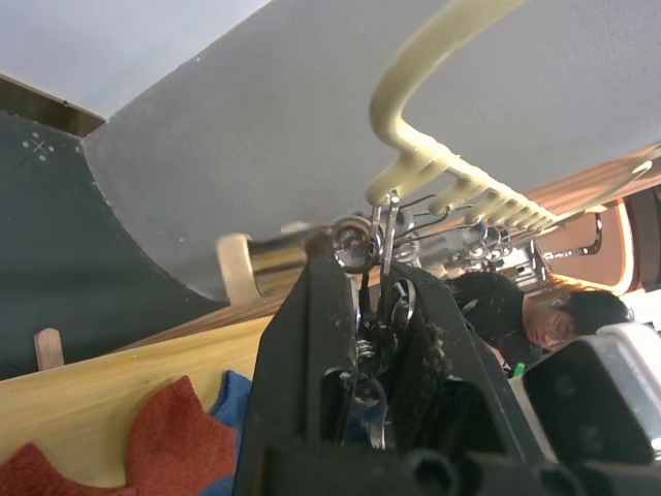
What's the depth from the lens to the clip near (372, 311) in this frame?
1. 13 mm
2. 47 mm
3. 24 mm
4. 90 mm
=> 4.
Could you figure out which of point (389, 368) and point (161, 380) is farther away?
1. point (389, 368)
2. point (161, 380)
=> 2.
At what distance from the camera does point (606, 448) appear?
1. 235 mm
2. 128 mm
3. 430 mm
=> 2.
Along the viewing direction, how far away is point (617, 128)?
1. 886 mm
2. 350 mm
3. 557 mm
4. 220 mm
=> 3.
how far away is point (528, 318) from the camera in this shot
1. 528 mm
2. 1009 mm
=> 2.
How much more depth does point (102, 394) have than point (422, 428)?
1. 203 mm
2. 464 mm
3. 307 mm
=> 1.
